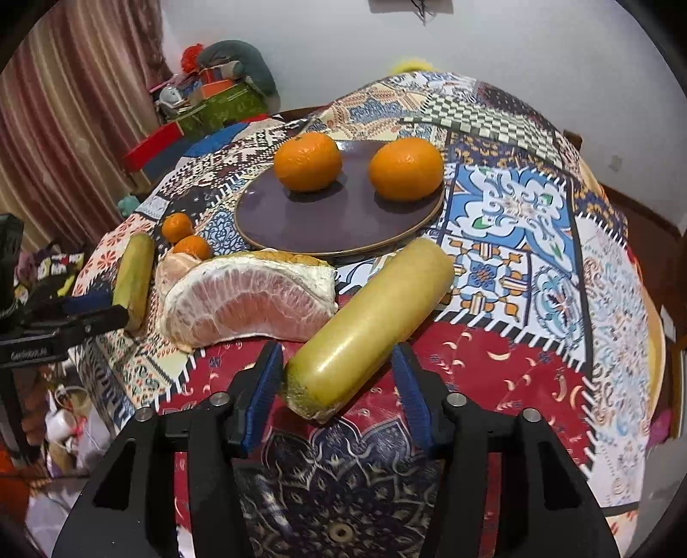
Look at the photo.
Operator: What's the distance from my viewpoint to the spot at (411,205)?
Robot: Around 20.7 centimetres
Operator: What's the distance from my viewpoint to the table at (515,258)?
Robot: Around 15.1 centimetres
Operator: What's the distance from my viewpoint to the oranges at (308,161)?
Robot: Around 21.9 centimetres
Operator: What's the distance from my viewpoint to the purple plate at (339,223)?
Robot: Around 21.5 centimetres
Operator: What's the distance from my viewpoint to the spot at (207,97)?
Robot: Around 109.8 centimetres
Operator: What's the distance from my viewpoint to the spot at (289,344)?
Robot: Around 15.0 centimetres
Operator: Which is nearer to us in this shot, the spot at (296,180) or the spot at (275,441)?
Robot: The spot at (275,441)
